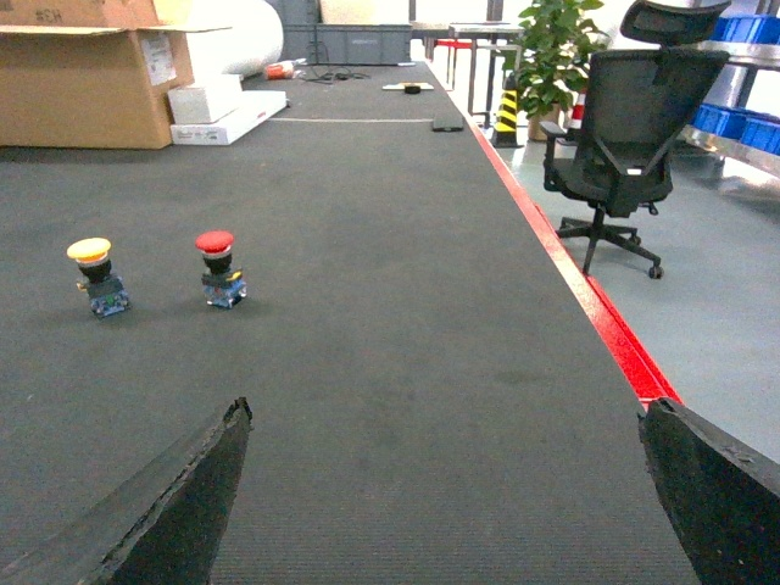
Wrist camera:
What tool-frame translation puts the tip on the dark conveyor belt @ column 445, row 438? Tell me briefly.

Shift 2.4 cm right, 21.4 cm down and 20.3 cm forward.

